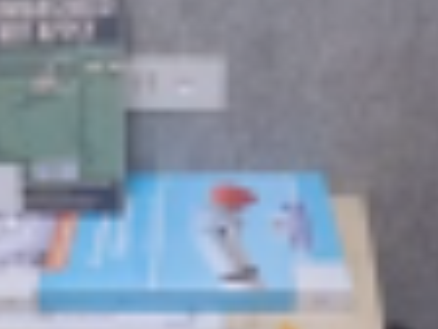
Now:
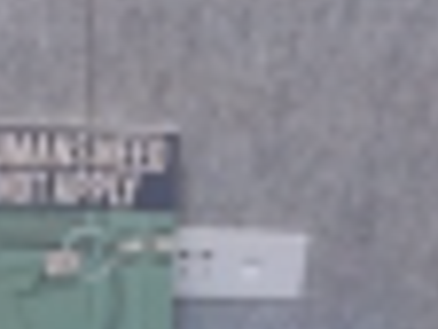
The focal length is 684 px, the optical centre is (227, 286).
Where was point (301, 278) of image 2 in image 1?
[223, 93]
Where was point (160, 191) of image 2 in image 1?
[109, 29]
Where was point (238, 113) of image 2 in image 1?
out of view
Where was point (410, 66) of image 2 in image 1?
out of view
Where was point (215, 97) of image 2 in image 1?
out of view
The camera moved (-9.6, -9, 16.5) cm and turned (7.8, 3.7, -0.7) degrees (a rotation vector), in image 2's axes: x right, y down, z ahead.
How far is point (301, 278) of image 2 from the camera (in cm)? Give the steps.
Same point in image 1: (223, 93)
Lens distortion: too large to triangulate
Estimated depth ≈ 48.6 cm
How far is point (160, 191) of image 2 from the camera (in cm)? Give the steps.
Same point in image 1: (109, 29)
Lens distortion: too large to triangulate
Estimated depth ≈ 41.6 cm
